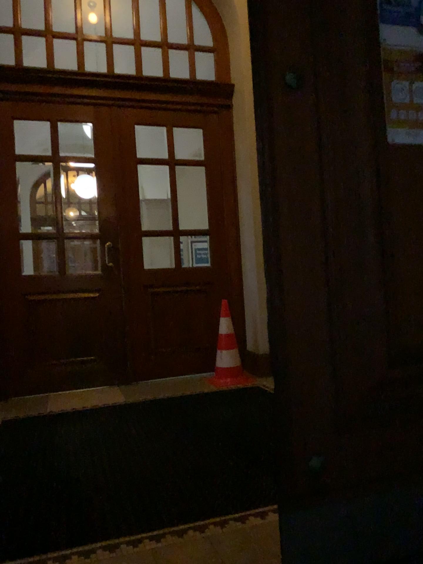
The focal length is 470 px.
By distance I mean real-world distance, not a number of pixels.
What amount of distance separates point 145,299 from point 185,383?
87 cm

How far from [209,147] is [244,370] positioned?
2275 millimetres

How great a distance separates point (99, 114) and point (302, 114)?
11.4ft

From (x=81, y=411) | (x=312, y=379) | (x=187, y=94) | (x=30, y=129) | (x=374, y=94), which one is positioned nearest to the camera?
(x=312, y=379)

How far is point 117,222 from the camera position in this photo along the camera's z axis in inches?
173

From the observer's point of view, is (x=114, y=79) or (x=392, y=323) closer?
(x=392, y=323)

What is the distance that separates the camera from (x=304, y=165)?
1.34 meters

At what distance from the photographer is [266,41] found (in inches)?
51.5

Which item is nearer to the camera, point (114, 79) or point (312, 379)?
point (312, 379)

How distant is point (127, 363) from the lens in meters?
4.38

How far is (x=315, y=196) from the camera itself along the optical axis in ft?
4.43

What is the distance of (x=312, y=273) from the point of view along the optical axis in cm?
134

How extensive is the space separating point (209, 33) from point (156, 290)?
8.65ft

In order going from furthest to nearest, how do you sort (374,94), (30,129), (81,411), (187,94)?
(187,94), (30,129), (81,411), (374,94)

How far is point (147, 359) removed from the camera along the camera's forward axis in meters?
4.45

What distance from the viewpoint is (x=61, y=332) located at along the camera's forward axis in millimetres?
4223

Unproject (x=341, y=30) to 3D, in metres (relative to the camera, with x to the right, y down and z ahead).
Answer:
(0.39, -0.73, 1.38)

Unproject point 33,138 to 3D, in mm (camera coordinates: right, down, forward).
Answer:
(-1606, -1240, 4223)

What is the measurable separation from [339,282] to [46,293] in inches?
133

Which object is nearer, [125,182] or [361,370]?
[361,370]

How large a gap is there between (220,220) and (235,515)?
328cm

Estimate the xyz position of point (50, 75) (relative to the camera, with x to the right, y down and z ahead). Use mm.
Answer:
(-1450, -1823, 4234)

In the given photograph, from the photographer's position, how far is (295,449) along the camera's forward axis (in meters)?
1.27
